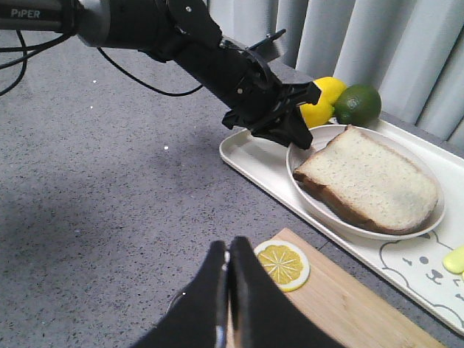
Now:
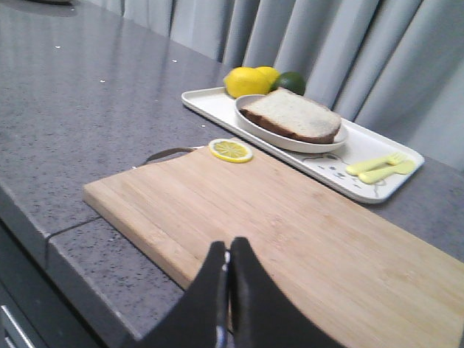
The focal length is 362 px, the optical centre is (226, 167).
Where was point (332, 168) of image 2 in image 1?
[423, 260]
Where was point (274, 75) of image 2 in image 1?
[337, 89]
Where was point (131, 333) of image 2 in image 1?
out of view
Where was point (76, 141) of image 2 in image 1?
[90, 269]
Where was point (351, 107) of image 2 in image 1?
[445, 122]
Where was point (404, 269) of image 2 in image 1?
out of view
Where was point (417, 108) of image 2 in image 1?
out of view
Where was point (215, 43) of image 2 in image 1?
[262, 33]
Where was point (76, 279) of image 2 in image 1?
out of view
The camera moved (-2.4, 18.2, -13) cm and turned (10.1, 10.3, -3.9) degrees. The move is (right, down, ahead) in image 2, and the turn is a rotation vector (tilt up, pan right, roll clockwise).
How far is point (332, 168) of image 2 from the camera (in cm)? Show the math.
Match in image 1: (423, 260)
Lens distortion: small
Without the rotation = (423, 260) rotated by (-10.1, -10.3, 3.9) degrees = (346, 333)
Shift in y = 333 - 168 = 165 px
Pixels from centre = 333 - 167 = 166 px
Depth = (focal length × move down - pixels from centre × move ahead) / shift = (362 × 18.2 - 166 × (-13)) / 165 = (6588.4 - (-2158)) / 165 = 8746.4 / 165 = 53.0 cm
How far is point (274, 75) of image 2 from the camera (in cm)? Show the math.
Match in image 1: (337, 89)
Lens distortion: small
Without the rotation = (337, 89) rotated by (-10.1, -10.3, 3.9) degrees = (270, 161)
Shift in y = 161 - 75 = 86 px
Pixels from centre = 161 - 167 = -6 px
Depth = (focal length × move down - pixels from centre × move ahead) / shift = (362 × 18.2 - (-6) × (-13)) / 86 = (6588.4 - 78) / 86 = 6510.4 / 86 = 75.7 cm
